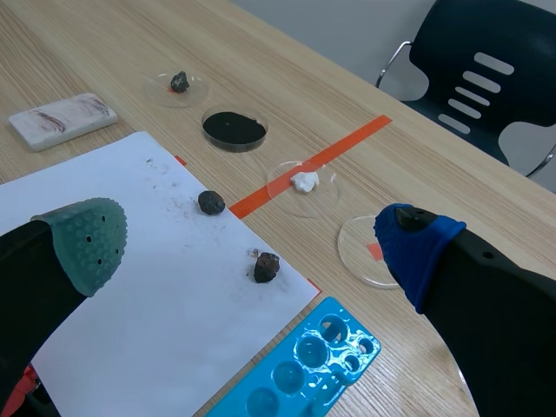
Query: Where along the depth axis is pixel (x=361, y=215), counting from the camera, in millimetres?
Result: 402 millimetres
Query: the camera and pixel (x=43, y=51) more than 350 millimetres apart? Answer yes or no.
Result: Yes
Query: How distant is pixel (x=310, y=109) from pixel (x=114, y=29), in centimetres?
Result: 37.5 centimetres
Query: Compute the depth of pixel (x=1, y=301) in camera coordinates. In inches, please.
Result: 2.8 inches
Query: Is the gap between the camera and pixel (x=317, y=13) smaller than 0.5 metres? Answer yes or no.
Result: No
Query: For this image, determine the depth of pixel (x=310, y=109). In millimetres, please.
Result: 524 millimetres
